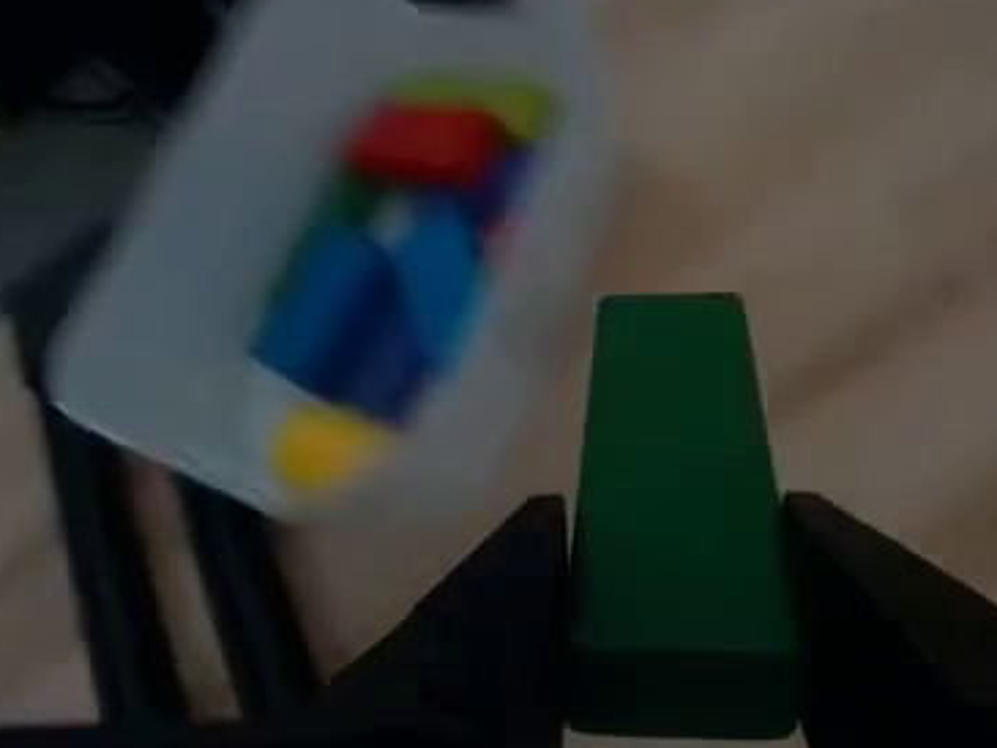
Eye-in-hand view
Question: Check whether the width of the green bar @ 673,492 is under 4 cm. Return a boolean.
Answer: true

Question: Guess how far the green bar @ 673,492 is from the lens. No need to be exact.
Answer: 10 cm

